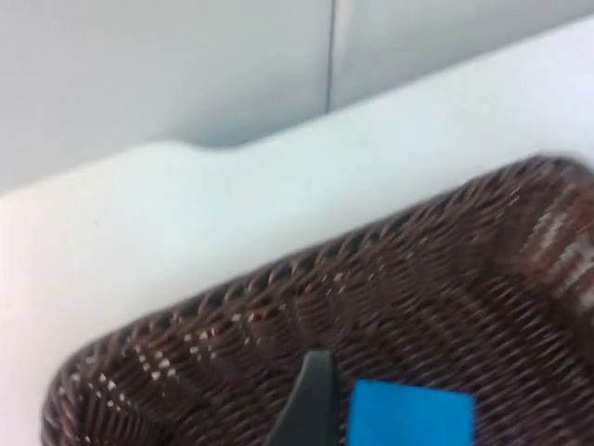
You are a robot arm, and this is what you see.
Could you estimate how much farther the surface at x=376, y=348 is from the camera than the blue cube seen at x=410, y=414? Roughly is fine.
approximately 3 inches
